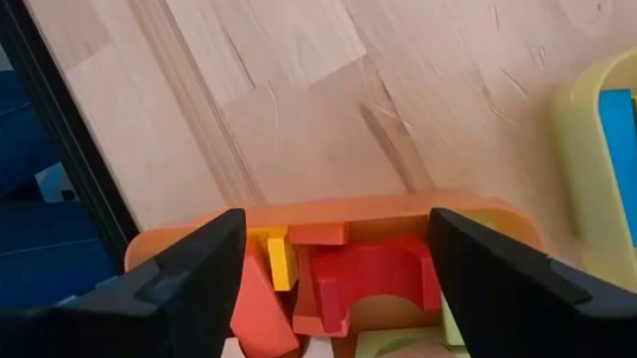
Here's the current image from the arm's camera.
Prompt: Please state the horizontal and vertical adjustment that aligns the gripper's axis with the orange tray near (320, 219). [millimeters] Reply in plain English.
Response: It's 4 mm left and 38 mm down in the gripper's frame.

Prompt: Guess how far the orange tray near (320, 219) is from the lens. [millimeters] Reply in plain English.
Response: 187 mm or so.

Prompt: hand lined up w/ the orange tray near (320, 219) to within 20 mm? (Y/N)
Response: N

